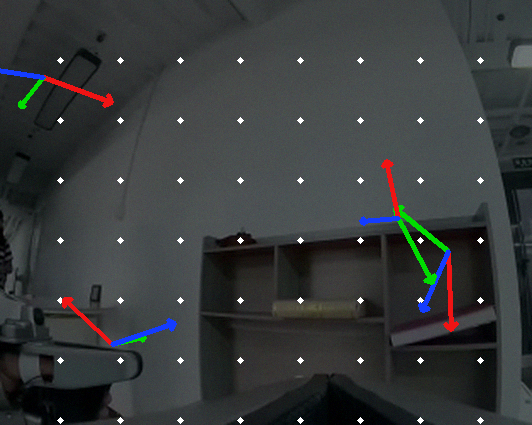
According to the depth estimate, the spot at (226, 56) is 1.55 m from the camera.
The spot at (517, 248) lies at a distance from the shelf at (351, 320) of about 3.35 m.
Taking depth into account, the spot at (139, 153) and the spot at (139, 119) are 0.40 m apart.
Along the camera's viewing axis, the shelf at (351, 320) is 0.55 m out.
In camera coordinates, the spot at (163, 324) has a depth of 1.16 m.
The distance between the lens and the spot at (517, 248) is 2.21 m.
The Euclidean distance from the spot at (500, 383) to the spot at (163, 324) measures 1.31 m.
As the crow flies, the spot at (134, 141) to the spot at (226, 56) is 0.91 m.
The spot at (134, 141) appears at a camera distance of 1.91 m.
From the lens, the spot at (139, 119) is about 2.00 m away.
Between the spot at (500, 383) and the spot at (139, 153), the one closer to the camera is the spot at (500, 383).
